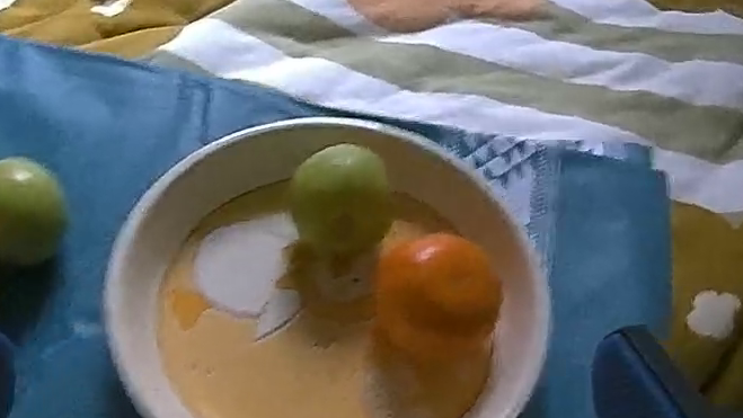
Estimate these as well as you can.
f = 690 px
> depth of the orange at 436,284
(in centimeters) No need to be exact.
28 cm
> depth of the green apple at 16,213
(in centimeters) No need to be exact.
31 cm
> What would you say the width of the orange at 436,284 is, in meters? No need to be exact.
0.06 m
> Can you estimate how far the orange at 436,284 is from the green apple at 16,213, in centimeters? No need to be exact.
20 cm
